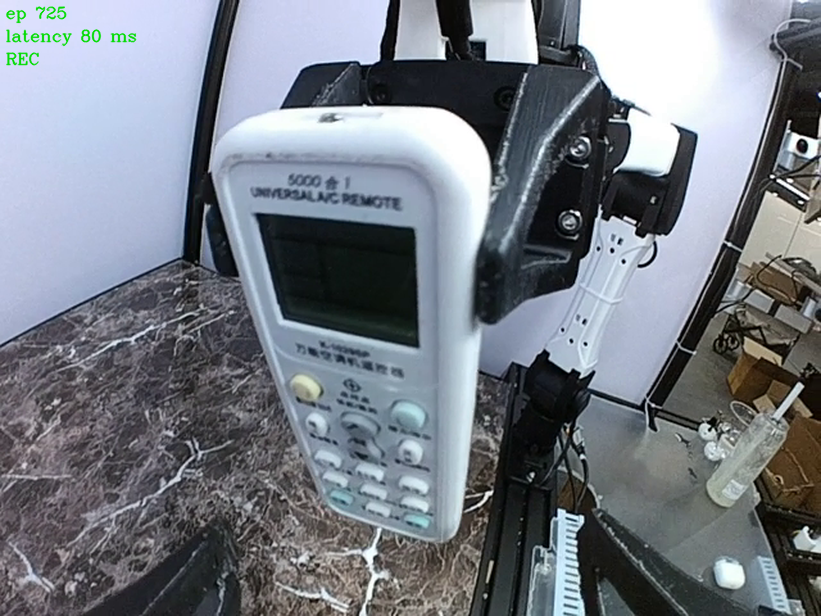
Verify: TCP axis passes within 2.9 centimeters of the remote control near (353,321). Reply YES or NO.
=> NO.
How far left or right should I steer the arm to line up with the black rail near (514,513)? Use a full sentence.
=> To line the gripper up with the black rail near (514,513), it needs to move 13.2 centimeters to the right.
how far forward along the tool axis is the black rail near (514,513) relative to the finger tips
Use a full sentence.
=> The forward offset of the black rail near (514,513) from the gripper's fingertips along the approach axis is 27.5 centimeters.
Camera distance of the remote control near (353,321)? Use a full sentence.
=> The distance from the camera to the remote control near (353,321) is 8.1 centimeters.
